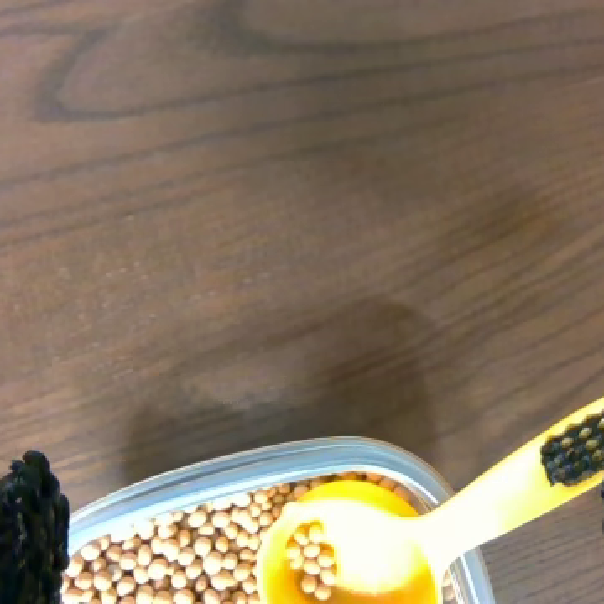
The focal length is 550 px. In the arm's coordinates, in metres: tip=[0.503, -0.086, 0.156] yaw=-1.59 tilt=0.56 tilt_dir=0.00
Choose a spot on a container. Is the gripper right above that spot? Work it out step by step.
Container: pixel (289, 462)
Going straight down, the gripper lands at: (318, 437)
Error right in the image ≈ -0.010 m
Error up in the image ≈ -0.008 m
Image right, in the arm's axes = (cos(yaw), sin(yaw)) = (cos(-1.59), sin(-1.59)) = (-0.019, -1.000)
Image up, in the arm's axes = (-sin(yaw), cos(yaw)) = (1.000, -0.019)
Move = error right * image right + error up * image up = -0.010 * (-0.019, -1.000) + (-0.008) * (1.000, -0.019) = (-0.008, 0.010) m
Target = tip + move = (0.503, -0.086) + (-0.008, 0.010) = (0.495, -0.076) m
Length of the move = sqrt((-0.008)^2 + 0.010^2) = 0.013 m
Lined up (within 0.02 m)? 0.013 < 0.02, so yes
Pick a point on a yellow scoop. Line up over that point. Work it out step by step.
Yellow scoop: pixel (396, 547)
Going straight down, the gripper lands at: (318, 437)
Error right in the image ≈ 0.027 m
Error up in the image ≈ -0.034 m
Image right, in the arm's axes = (cos(yaw), sin(yaw)) = (cos(-1.59), sin(-1.59)) = (-0.019, -1.000)
Image up, in the arm's axes = (-sin(yaw), cos(yaw)) = (1.000, -0.019)
Move = error right * image right + error up * image up = 0.027 * (-0.019, -1.000) + (-0.034) * (1.000, -0.019) = (-0.035, -0.026) m
Target = tip + move = (0.503, -0.086) + (-0.035, -0.026) = (0.468, -0.112) m
Length of the move = sqrt((-0.035)^2 + (-0.026)^2) = 0.044 m
Lined up before moving (within 0.02 m)? 0.044 >= 0.02, so no
